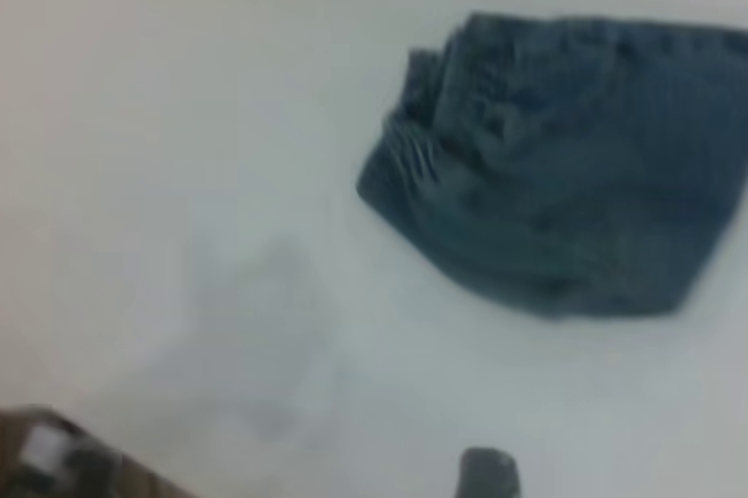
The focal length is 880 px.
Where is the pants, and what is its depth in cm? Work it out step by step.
Location: (584, 163)
Edges: (408, 71), (737, 206)
Span in the image = sqrt((737 - 408)^2 + (206 - 71)^2) = 356 px
Real span: about 26.0 cm
Distance from the camera = focal length * real span / span in the image = 880 * 26.0 / 356 = 64.3 cm
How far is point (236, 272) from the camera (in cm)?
69.0
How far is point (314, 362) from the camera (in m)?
0.64
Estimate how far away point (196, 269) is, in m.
0.70
